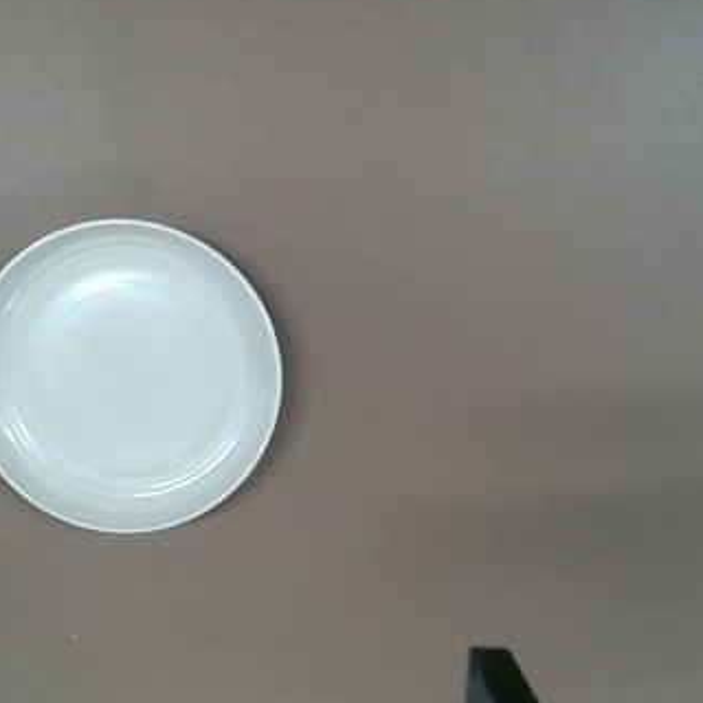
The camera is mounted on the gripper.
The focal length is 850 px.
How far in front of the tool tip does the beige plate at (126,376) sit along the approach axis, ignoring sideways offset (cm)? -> 39.0cm.
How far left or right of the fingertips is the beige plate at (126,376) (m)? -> Left by 0.085m.
